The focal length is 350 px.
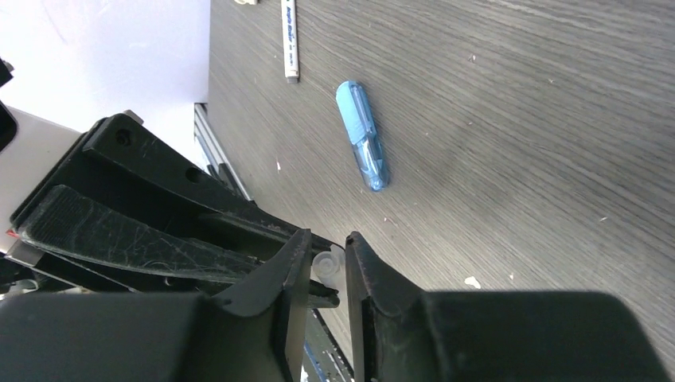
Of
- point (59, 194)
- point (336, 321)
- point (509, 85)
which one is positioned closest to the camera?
point (59, 194)

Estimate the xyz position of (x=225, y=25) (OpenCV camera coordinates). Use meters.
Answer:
(-0.162, -0.256, 0.513)

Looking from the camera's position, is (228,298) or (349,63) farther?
(349,63)

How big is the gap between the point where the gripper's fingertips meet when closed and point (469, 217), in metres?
0.101

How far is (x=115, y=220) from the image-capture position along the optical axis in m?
0.135

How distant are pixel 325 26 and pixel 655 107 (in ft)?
0.797

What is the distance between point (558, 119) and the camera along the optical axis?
157 mm

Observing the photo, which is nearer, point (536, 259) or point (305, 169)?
point (536, 259)

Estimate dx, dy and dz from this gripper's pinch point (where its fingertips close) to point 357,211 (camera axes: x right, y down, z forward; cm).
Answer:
(2.4, -0.4, 15.1)

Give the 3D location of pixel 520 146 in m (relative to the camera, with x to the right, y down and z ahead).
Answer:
(0.095, -0.025, 0.174)

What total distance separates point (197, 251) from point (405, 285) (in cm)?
9.4

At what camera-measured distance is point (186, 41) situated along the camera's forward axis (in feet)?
2.178

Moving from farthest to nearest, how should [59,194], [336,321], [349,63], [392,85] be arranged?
1. [336,321]
2. [349,63]
3. [392,85]
4. [59,194]

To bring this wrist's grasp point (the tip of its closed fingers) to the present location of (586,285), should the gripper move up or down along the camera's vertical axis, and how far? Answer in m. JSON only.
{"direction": "down", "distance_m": 0.023}

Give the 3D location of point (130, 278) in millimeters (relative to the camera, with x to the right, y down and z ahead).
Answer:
(-87, 36, 147)

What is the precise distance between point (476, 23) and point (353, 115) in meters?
0.107

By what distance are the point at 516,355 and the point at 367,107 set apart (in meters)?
0.246

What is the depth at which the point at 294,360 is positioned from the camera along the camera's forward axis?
85 mm

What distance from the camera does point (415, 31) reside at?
21.8 cm

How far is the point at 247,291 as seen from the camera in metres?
0.080

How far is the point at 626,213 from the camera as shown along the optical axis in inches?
5.53

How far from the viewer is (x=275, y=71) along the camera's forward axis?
15.48 inches

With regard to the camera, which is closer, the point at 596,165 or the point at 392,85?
the point at 596,165

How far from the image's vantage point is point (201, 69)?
712 mm

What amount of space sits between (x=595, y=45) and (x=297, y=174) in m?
0.291

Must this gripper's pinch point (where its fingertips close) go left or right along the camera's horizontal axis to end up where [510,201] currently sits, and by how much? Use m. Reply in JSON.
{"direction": "right", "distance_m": 0.097}

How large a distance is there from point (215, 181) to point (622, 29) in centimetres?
18.0
